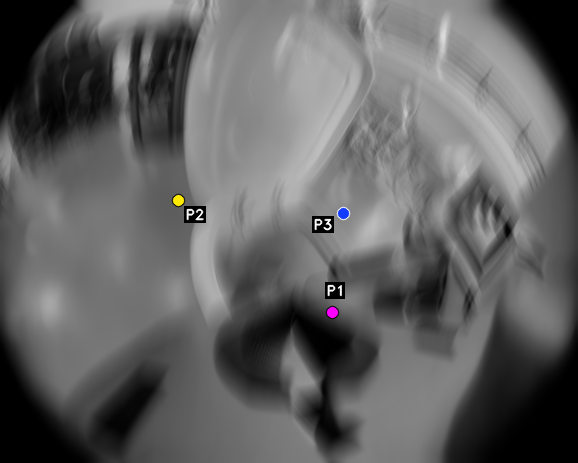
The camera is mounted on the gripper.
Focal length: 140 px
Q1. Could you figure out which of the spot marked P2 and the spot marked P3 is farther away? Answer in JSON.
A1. {"estimate": "spot marked P3"}

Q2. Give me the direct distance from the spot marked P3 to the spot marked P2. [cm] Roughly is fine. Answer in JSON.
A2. {"estimate_cm": 91}

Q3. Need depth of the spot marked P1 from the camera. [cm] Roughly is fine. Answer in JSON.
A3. {"estimate_cm": 6}

